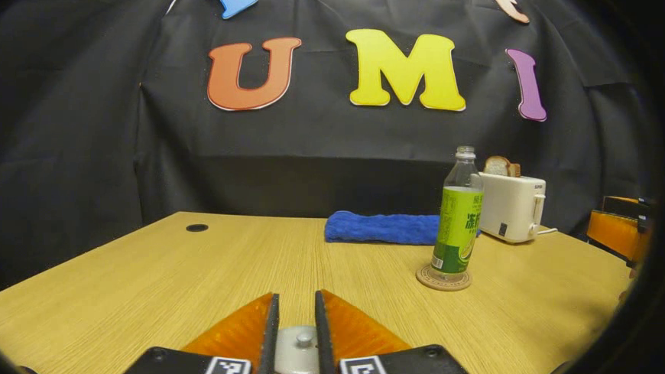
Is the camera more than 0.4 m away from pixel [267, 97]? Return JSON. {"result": true}
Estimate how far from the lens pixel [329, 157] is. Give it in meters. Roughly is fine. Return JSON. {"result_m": 0.63}
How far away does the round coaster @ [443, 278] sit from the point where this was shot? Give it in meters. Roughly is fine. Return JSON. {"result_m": 0.29}
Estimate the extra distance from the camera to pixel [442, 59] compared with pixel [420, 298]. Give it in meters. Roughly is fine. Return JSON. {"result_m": 0.33}
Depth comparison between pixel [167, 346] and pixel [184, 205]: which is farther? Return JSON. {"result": "pixel [184, 205]"}
